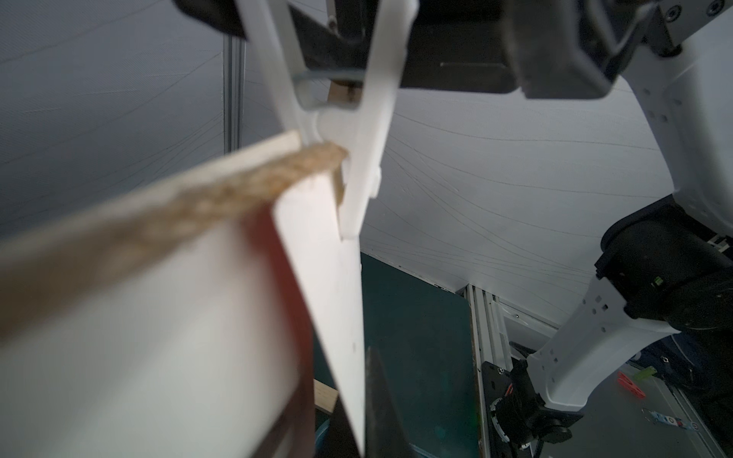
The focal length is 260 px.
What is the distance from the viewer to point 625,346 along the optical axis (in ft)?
0.987

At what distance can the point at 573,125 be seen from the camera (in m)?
0.461

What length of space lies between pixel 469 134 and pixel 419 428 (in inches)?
19.82

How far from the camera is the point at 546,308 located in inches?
26.58

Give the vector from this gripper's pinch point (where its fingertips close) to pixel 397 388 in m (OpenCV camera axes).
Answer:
(0.061, 0.222, 0.353)

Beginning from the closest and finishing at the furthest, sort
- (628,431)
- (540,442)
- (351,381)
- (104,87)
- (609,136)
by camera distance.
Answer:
(351,381) → (104,87) → (540,442) → (609,136) → (628,431)

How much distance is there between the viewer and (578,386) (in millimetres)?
350

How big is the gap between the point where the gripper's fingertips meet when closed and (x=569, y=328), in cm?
39.2

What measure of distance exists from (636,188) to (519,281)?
288 mm

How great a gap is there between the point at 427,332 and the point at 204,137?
0.653 meters

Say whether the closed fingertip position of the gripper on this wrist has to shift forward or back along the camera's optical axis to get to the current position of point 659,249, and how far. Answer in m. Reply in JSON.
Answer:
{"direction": "forward", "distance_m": 0.158}

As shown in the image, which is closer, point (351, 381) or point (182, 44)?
point (351, 381)

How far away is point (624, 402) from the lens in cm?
57.0

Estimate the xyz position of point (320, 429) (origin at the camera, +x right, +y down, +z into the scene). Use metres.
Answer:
(-0.061, 0.276, 0.363)

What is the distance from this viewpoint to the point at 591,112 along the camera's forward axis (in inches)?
17.53

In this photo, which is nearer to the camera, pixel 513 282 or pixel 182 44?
pixel 182 44

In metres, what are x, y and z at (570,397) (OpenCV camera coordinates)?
(0.293, 0.232, 0.360)

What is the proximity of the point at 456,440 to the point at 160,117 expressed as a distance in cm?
73.8

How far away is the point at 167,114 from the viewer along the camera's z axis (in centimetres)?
48.4

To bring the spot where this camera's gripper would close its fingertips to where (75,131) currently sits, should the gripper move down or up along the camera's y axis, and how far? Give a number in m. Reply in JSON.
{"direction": "up", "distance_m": 0.169}

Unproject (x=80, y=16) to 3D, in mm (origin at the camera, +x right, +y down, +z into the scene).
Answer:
(-353, -241, 319)

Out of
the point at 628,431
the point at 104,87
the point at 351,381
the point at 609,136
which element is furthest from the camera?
the point at 628,431

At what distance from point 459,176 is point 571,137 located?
0.202 meters

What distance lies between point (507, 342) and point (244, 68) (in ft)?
2.770

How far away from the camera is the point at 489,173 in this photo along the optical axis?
0.543 m

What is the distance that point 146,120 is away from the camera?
448mm

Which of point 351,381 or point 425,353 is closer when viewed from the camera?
point 351,381
